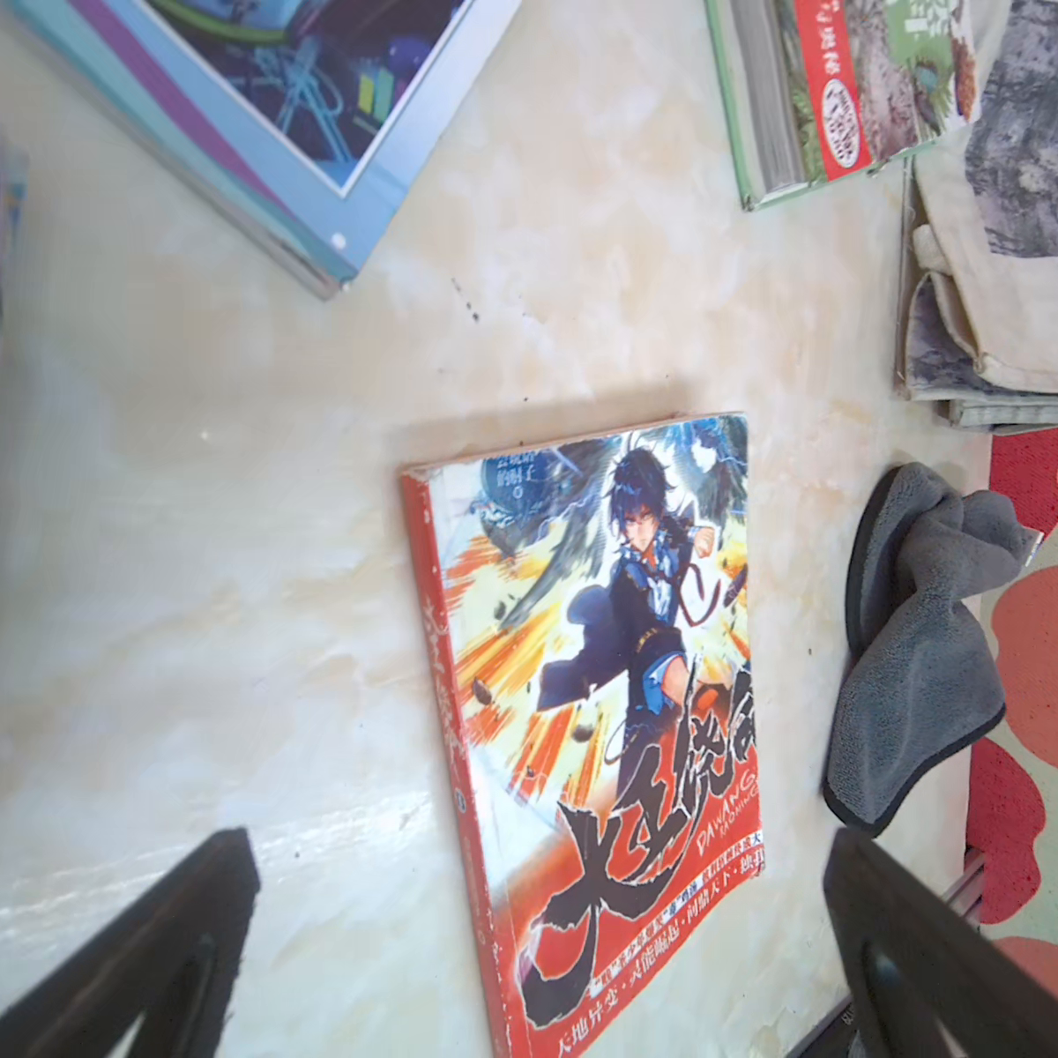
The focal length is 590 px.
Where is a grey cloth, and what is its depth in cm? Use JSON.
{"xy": [941, 548], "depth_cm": 36.4}
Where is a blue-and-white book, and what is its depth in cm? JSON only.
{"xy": [294, 104], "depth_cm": 14.7}
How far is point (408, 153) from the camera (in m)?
0.16
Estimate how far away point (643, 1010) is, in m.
0.26
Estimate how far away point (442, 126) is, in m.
0.17
